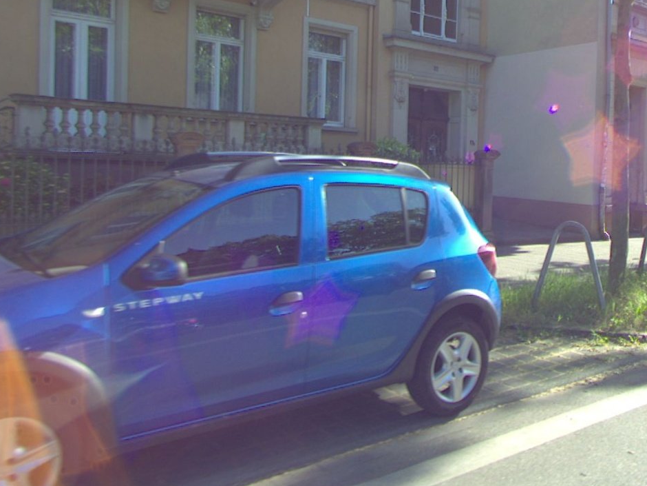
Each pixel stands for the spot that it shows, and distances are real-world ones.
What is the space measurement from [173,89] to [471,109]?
768 cm

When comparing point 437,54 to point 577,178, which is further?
point 437,54

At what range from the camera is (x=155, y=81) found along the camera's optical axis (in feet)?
43.4

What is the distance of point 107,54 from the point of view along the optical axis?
12.9 meters

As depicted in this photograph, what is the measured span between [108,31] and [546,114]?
9.80 meters

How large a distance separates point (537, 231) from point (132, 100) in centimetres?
847

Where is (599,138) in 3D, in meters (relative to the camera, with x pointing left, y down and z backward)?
(-6.24, -2.26, -14.70)

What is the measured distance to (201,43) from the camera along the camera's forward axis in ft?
46.9

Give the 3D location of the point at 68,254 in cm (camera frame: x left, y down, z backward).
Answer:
(118, 4, -341)

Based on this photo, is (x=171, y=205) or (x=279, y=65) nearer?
(x=171, y=205)

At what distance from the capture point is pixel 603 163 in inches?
581

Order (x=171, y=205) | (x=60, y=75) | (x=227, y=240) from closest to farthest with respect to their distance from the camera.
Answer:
(x=171, y=205), (x=227, y=240), (x=60, y=75)

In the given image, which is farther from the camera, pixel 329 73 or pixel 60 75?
pixel 329 73

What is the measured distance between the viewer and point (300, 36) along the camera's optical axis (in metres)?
14.8

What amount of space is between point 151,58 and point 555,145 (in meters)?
9.17

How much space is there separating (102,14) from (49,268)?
10.9 m

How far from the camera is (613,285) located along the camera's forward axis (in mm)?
7136

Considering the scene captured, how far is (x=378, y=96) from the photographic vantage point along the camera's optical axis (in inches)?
619

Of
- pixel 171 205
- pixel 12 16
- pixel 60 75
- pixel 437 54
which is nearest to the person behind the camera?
pixel 171 205

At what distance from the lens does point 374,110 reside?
1579 cm

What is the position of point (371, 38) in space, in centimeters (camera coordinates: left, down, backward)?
(-112, -458, -1568)

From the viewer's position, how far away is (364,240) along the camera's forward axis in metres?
4.64

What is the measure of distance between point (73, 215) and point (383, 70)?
496 inches
